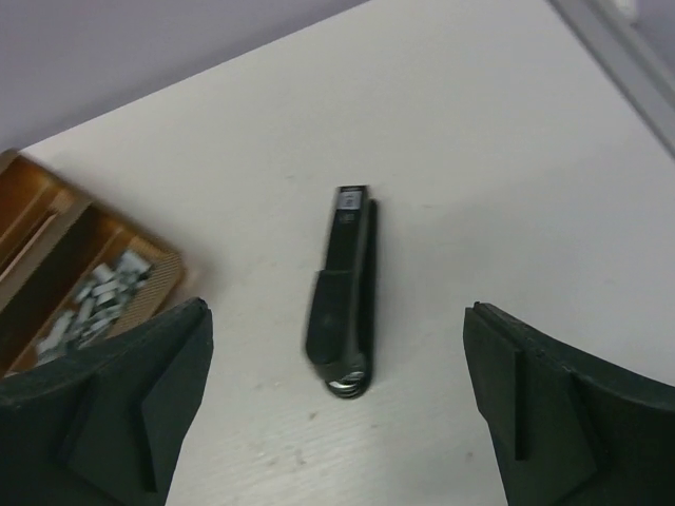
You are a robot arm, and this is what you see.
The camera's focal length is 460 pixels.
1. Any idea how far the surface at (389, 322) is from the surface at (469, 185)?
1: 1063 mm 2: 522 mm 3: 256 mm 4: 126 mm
4
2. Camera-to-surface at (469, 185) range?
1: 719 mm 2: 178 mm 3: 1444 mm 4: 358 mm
4
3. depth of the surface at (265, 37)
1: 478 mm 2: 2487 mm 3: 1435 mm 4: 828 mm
1
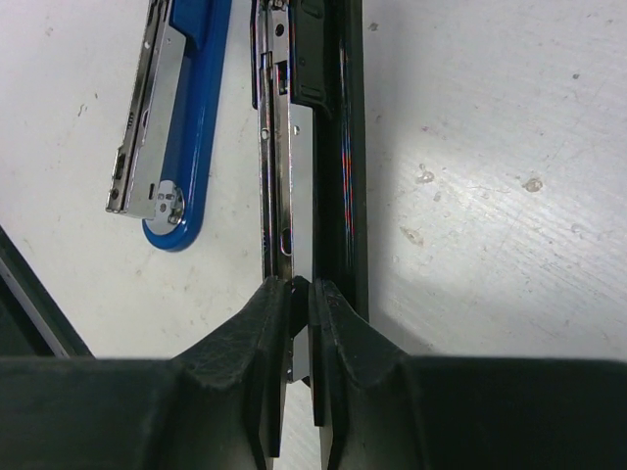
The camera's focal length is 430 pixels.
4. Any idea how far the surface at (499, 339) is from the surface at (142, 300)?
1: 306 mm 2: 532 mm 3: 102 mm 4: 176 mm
4
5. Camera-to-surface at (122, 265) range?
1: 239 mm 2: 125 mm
1
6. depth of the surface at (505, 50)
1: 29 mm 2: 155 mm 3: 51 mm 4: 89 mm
2
